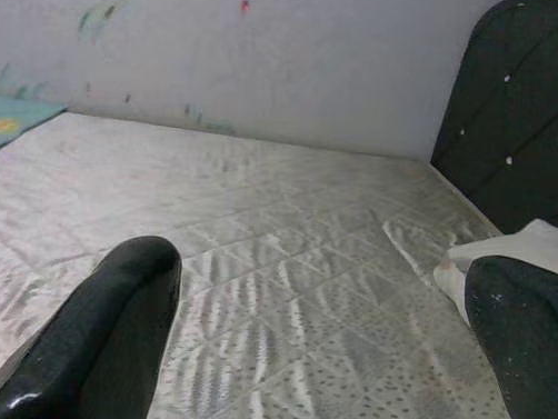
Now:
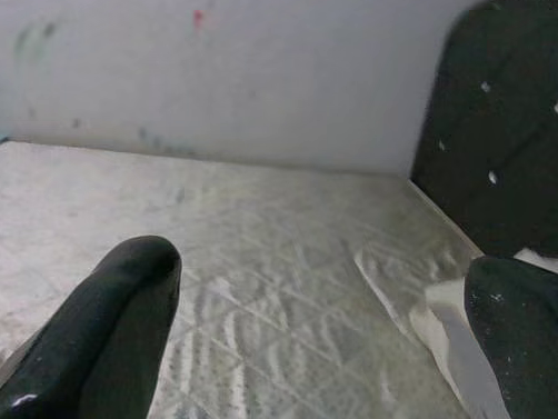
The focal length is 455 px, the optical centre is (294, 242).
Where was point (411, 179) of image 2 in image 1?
[432, 163]
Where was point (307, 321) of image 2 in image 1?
[346, 271]
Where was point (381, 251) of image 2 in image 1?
[407, 222]
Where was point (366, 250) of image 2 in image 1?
[392, 221]
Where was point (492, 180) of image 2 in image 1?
[509, 163]
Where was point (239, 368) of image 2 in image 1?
[294, 301]
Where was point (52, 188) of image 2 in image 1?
[114, 154]
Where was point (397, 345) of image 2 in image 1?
[423, 294]
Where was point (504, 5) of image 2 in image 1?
[527, 4]
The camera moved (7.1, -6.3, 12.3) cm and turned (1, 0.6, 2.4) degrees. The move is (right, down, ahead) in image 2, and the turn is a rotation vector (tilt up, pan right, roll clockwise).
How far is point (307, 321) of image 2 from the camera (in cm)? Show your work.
In image 1: (346, 271)
Lens distortion: small
With the camera's turn undone = (346, 271) rotated by (-1, -0.6, -2.4) degrees = (343, 277)
Parallax in y = 277 − 321 = -44 px
Pixels from centre = 277 − 242 = 35 px
Depth = (focal length × move down − pixels from centre × move ahead) ÷ parallax = (455 × (-6.3) − 35 × 12.3) ÷ (-44) = (-2866.5 − 430.5) ÷ (-44) = -3297 ÷ (-44) = 74.9 cm
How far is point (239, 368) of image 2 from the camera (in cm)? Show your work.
In image 1: (294, 301)
Lens distortion: small
With the camera's turn undone = (294, 301) rotated by (-1, -0.6, -2.4) degrees = (292, 309)
Parallax in y = 309 − 368 = -59 px
Pixels from centre = 309 − 242 = 67 px
Depth = (focal length × move down − pixels from centre × move ahead) ÷ parallax = (455 × (-6.3) − 67 × 12.3) ÷ (-59) = (-2866.5 − 824.1) ÷ (-59) = -3690.6 ÷ (-59) = 62.6 cm
